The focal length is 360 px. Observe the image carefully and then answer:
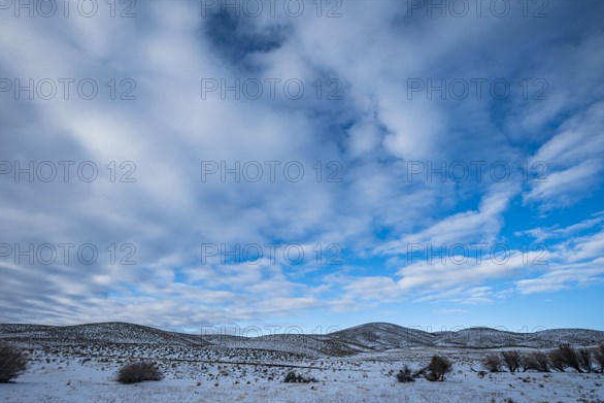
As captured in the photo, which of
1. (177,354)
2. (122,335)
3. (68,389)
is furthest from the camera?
(122,335)

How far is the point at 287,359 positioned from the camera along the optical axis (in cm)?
5156

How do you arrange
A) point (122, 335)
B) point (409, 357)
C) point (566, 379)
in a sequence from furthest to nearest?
point (122, 335) → point (409, 357) → point (566, 379)

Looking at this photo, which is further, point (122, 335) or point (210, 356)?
point (122, 335)

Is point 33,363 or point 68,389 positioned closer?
point 68,389

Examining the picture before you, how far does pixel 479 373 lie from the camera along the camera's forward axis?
103 feet

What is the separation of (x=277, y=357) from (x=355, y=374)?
75.7 feet

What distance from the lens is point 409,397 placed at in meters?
20.1

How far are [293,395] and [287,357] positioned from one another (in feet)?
121

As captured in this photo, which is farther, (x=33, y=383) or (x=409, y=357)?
(x=409, y=357)

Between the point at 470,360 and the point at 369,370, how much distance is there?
21.4 metres

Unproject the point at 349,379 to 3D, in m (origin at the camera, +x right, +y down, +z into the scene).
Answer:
(3.84, 14.42, 28.60)

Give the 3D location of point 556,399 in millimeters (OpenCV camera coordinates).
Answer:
(13792, 10808, 19329)

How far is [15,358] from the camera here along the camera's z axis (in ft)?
67.8

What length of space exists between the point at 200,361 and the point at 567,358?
3624 cm

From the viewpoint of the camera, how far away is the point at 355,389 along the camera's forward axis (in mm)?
23531

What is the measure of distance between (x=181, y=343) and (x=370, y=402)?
66536 millimetres

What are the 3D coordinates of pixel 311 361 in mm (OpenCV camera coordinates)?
(1383, 22959, 50777)

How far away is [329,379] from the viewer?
28.5 metres

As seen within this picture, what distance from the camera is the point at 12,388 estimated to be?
60.7ft

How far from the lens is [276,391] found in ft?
72.4

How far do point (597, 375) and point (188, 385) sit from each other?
3138 centimetres

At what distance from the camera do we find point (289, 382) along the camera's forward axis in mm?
25968
